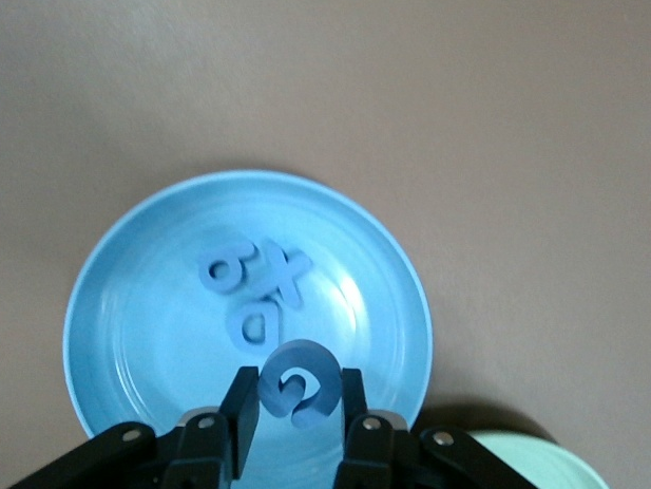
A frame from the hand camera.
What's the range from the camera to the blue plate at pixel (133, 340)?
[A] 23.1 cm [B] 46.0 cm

A

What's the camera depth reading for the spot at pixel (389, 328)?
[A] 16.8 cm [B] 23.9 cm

B

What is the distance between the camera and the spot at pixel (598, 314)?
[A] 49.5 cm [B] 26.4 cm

B

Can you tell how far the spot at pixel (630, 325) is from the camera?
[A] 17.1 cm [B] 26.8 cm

B

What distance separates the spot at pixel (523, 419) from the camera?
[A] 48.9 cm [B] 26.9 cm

B

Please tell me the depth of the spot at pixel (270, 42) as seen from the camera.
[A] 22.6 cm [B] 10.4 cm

A

